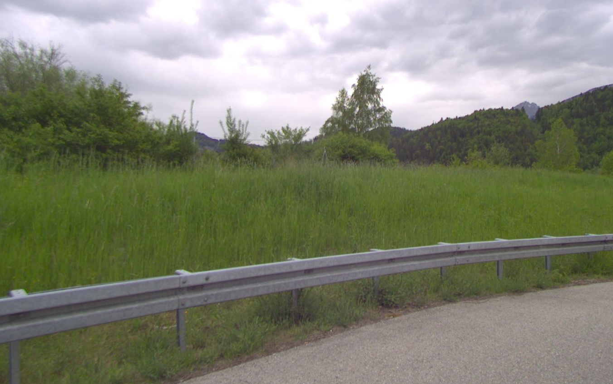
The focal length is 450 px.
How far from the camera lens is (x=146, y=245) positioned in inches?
265

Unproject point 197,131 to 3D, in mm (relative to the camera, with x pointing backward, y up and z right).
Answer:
(-15246, 1940, -3659)

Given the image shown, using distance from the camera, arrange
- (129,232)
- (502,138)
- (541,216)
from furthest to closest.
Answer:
(502,138) → (541,216) → (129,232)

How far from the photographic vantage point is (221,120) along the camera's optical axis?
1643 centimetres

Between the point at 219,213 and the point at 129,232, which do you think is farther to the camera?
the point at 219,213

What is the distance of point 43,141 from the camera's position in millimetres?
11294

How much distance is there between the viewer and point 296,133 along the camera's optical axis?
19.2 metres

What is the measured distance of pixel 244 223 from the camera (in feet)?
27.2

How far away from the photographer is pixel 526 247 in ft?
23.5

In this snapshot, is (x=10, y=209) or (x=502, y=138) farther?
(x=502, y=138)

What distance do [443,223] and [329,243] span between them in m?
3.15

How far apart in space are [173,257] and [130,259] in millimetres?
575

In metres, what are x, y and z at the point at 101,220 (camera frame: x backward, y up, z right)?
(-6.71, -0.41, -2.99)

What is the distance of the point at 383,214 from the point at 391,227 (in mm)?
376

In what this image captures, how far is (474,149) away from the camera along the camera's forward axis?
41.7 m

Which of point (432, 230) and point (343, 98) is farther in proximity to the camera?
point (343, 98)

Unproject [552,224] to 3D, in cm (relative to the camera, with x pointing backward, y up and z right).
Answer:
(-1200, -84, 666)

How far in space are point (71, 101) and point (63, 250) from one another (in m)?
7.19

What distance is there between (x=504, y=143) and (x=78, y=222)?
3896 cm

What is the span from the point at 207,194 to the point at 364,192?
172 inches

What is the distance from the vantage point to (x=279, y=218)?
8.43 m

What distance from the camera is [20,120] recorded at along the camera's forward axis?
39.1 ft

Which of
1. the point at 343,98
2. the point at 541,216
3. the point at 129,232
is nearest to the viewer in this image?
the point at 129,232
